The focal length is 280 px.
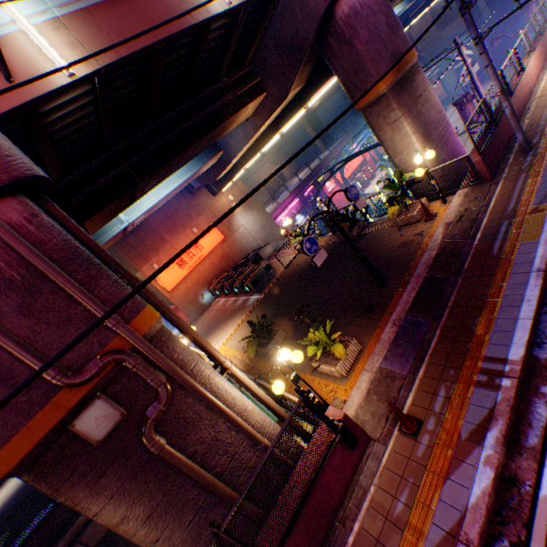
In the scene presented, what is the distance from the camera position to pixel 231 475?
19.2ft

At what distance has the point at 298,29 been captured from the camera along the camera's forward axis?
982 centimetres

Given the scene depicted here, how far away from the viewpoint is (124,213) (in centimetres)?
1400

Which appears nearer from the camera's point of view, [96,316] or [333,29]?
[96,316]

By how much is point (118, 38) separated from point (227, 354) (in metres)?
11.9

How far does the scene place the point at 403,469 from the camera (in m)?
5.14

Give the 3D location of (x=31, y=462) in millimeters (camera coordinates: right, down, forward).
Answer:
(-3756, 2925, 4333)

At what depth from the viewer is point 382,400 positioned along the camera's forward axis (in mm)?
6308

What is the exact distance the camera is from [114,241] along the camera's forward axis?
14946 mm

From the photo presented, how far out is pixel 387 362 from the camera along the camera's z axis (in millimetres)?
6905

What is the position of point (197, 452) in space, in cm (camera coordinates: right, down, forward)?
(-152, 356, 557)

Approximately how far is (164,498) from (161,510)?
199 mm

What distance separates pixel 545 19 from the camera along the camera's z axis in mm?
15765

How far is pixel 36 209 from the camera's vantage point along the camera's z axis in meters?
4.73

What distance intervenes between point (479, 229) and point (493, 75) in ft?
16.4

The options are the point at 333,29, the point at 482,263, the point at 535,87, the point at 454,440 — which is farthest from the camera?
the point at 535,87

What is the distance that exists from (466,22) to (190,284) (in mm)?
20949

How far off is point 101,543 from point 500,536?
15.2m

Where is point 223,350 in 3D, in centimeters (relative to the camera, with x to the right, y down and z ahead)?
(-257, 395, 1438)

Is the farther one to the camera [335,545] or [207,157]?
[207,157]

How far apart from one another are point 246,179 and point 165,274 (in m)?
38.2

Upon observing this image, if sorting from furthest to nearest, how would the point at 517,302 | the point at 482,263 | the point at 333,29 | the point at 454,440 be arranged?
1. the point at 333,29
2. the point at 482,263
3. the point at 517,302
4. the point at 454,440

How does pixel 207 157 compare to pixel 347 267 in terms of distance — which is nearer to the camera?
pixel 347 267
